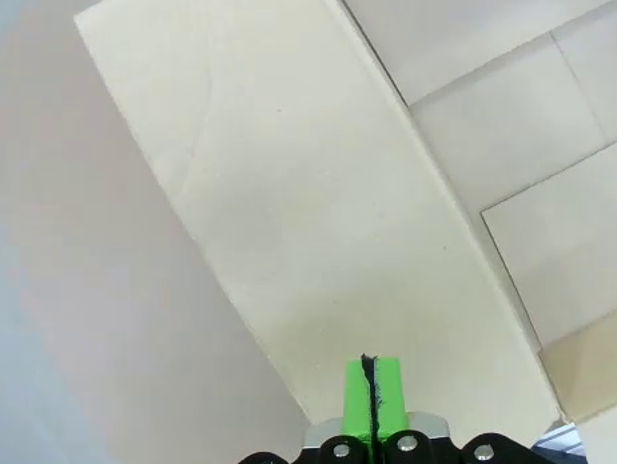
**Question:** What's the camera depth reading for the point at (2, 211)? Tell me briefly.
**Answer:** Around 466 millimeters.

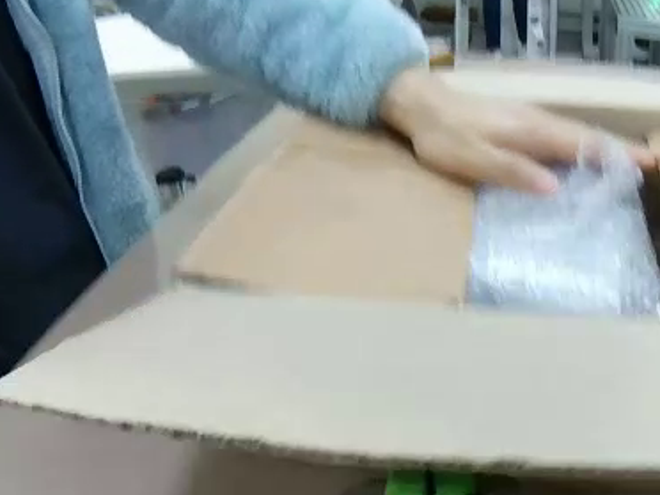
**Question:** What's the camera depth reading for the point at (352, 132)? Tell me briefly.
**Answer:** Around 411 millimeters.

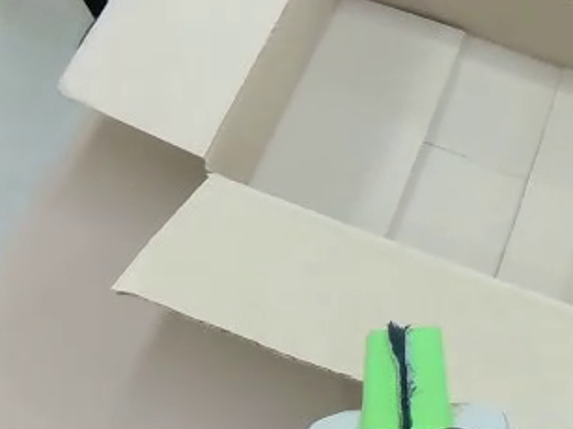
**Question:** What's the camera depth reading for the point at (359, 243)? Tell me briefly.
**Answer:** Around 428 millimeters.

